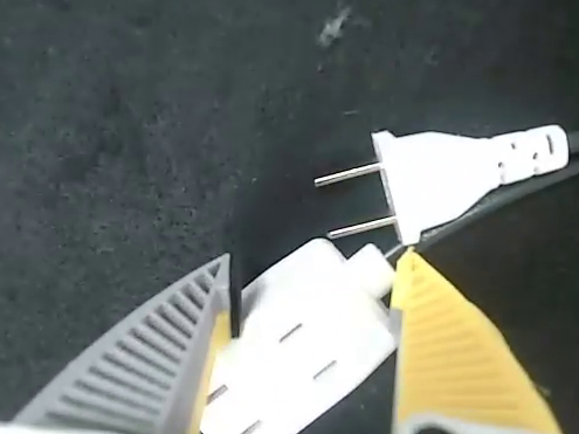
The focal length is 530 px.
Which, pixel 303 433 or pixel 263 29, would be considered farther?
pixel 303 433

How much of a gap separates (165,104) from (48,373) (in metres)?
0.080

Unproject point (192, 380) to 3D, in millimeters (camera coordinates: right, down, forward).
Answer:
(-17, 28, 92)

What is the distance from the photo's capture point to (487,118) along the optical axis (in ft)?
0.396

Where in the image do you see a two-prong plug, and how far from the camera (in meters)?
[434,179], 0.112 meters

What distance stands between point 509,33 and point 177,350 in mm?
94

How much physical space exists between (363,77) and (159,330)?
0.225 ft

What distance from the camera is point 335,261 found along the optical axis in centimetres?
12.0

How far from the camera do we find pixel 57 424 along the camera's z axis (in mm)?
78

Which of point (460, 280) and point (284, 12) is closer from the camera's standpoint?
point (284, 12)

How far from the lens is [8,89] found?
4.67 inches

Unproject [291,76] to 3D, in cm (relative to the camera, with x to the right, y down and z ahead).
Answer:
(0.1, -3.1, 11.7)

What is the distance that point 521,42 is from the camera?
0.379 ft

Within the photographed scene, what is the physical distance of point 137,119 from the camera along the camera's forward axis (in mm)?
121

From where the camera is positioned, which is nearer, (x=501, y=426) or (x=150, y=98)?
(x=501, y=426)

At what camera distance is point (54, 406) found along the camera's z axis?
8.1cm

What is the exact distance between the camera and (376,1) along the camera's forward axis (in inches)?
4.44

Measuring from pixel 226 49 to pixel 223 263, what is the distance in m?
0.048

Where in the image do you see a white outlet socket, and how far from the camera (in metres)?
(295, 372), 0.120 metres
